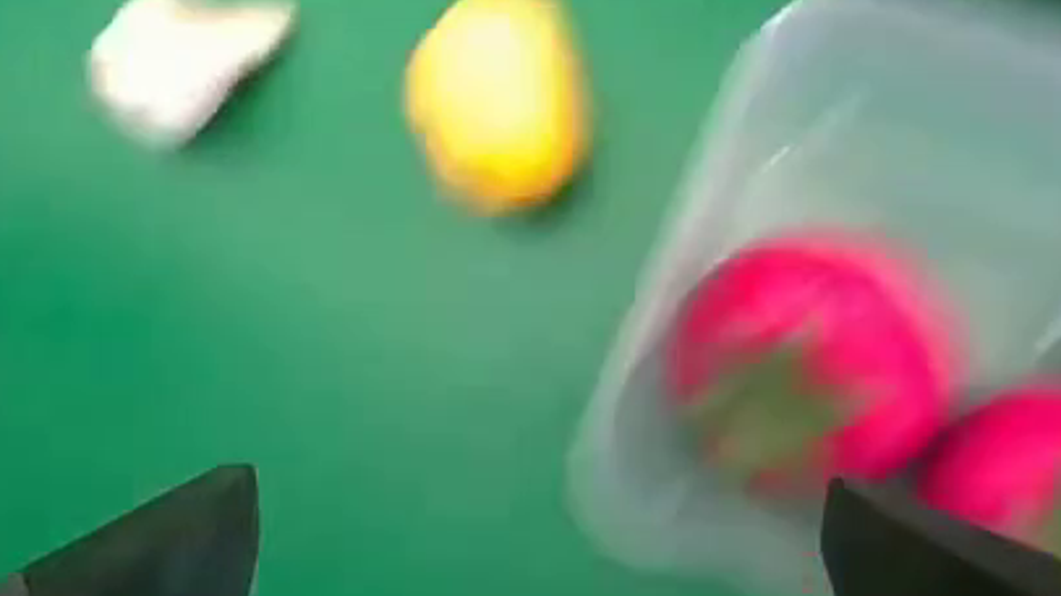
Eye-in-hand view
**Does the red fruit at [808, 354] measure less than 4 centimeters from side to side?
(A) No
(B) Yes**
(A)

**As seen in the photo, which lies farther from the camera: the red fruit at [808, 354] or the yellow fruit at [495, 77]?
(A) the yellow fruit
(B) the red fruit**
(A)

